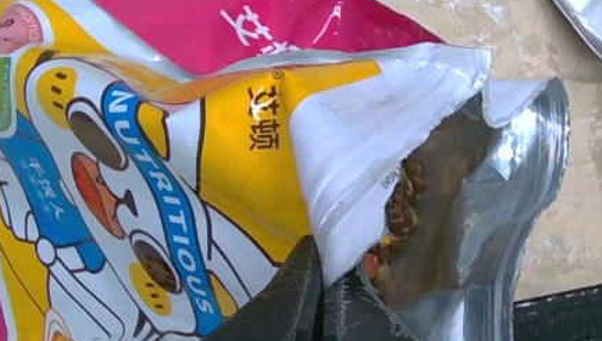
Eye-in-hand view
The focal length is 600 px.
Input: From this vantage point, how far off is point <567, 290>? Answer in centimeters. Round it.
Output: 50
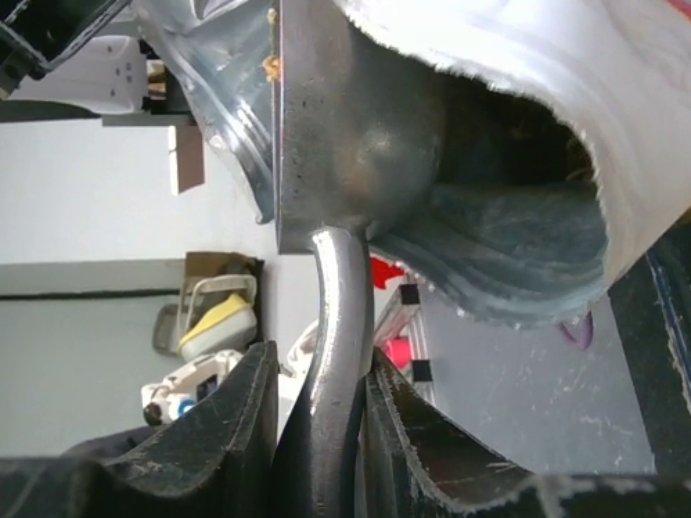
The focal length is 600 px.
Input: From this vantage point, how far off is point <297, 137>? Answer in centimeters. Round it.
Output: 12
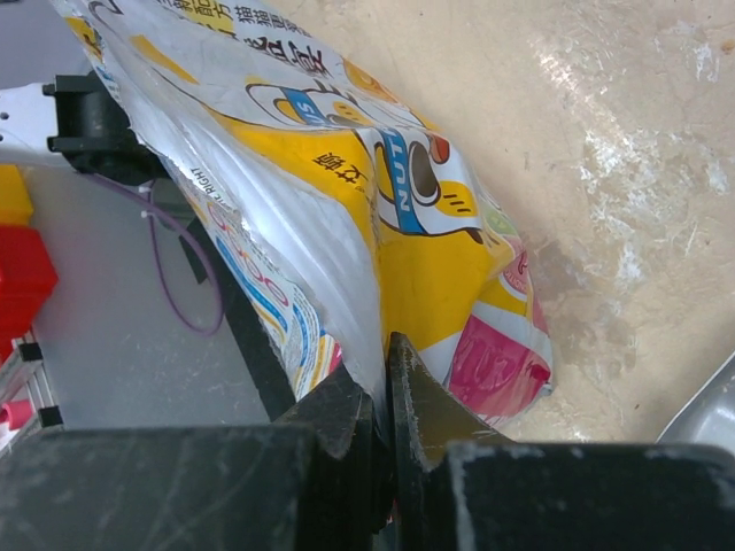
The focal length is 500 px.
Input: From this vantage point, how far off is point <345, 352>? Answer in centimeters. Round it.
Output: 10
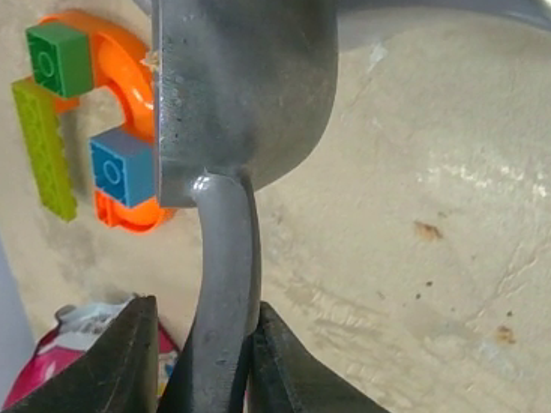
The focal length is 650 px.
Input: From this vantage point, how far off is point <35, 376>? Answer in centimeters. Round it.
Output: 43
